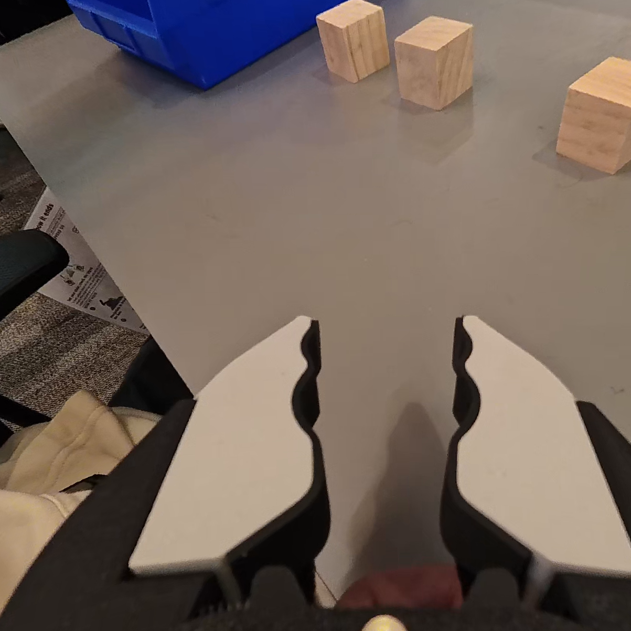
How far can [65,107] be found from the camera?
1.552 ft

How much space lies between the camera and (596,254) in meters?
0.193

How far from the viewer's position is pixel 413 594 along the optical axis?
0.132m

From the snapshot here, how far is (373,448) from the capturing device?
0.169 meters

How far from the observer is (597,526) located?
0.186 ft

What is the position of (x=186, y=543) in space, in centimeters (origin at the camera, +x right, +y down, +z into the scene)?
(-1.8, 3.5, 6.5)

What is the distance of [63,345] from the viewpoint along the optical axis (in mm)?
1435

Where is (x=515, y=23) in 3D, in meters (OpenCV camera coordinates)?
(0.172, -0.243, 0.353)

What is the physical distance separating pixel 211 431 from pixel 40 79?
58.2cm

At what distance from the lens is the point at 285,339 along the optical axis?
11.6 centimetres

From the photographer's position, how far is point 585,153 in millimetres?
229

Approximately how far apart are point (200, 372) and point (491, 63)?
313 millimetres

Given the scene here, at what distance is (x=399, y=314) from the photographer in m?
0.208

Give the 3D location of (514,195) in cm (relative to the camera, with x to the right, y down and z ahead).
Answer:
(11.7, -6.9, 23.4)

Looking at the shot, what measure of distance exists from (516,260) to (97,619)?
21.1 centimetres
